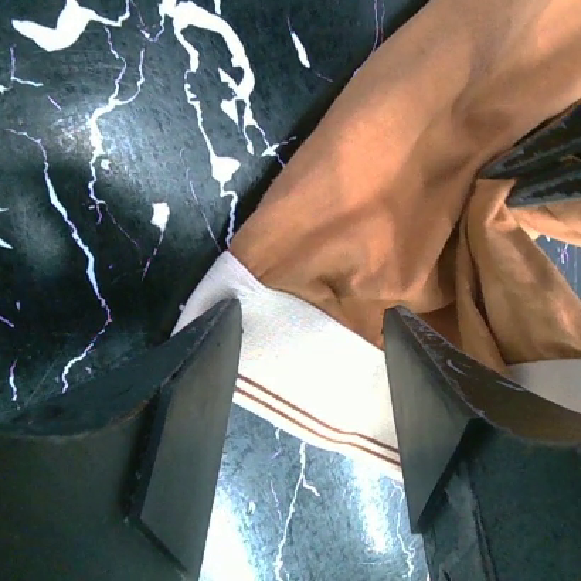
Need to know: does aligning with the brown fabric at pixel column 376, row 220 require a leftward move of the jaws?
[a] No
[b] Yes
a
Quick one: depth of the brown fabric?
[a] 6.4 inches
[b] 4.3 inches
[c] 9.6 inches
a
